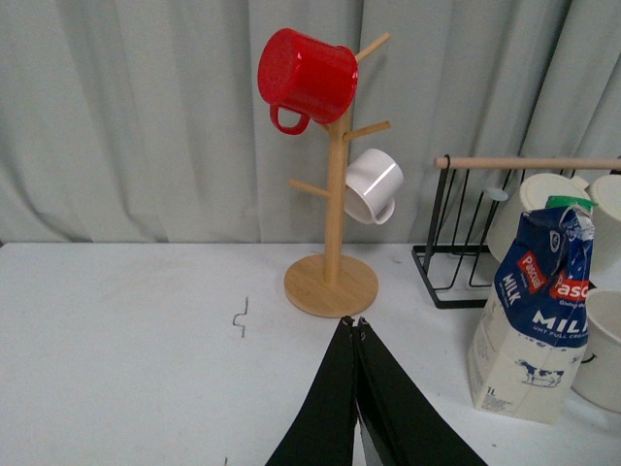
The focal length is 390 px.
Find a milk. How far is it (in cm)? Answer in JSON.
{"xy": [533, 320], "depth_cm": 29.4}
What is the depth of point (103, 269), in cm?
54.9
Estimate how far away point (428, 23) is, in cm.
41.9
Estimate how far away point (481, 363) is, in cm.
36.9
